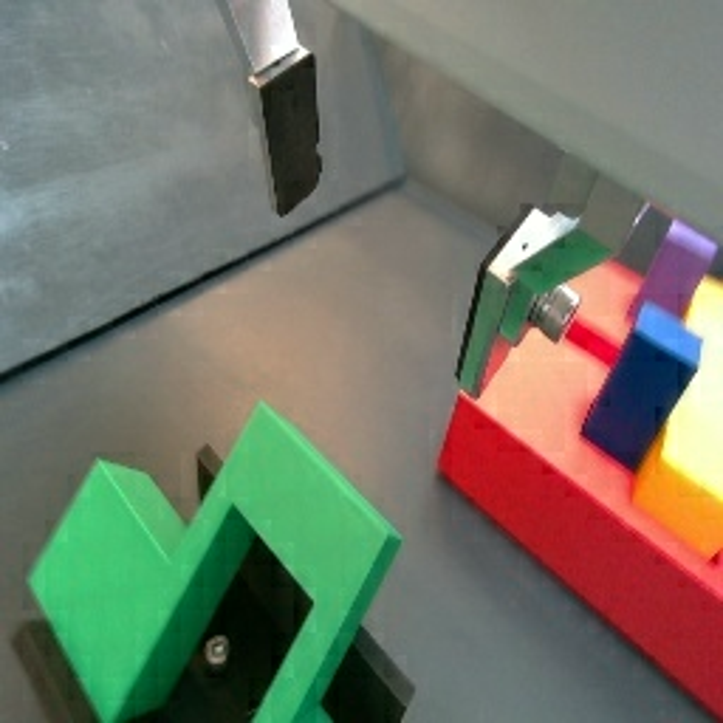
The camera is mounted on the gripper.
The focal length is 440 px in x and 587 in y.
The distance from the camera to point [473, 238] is 50.0 cm.
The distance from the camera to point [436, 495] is 27.6 cm.
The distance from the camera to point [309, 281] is 39.4 cm.
